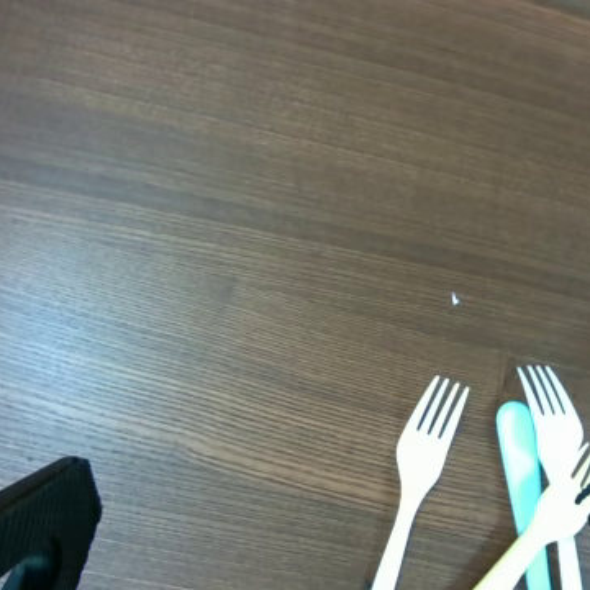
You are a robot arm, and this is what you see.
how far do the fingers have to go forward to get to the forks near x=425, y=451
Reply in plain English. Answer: Around 15.0 cm to go.
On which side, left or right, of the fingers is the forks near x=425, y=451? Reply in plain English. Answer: For the forks near x=425, y=451, it's right.
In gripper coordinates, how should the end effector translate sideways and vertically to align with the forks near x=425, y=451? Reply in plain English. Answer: It's 4.0 cm right and 12.9 cm down.
